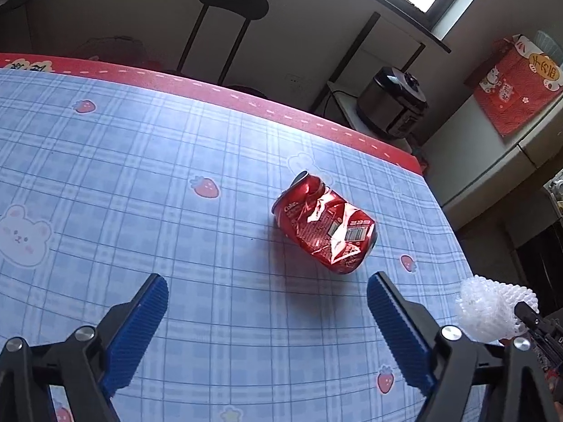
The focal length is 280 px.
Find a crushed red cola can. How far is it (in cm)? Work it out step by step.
Pixel: (330, 228)
Opposite edges: (284, 192), (366, 255)
Span in the image = sqrt((366 - 284)^2 + (255 - 192)^2) = 103 px
Actual span ≈ 9.4 cm
Depth = focal length * actual span / span in the image = 280 * 9.4 / 103 = 25.6 cm
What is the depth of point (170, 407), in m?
0.15
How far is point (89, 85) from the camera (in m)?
0.28
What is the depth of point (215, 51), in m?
1.05
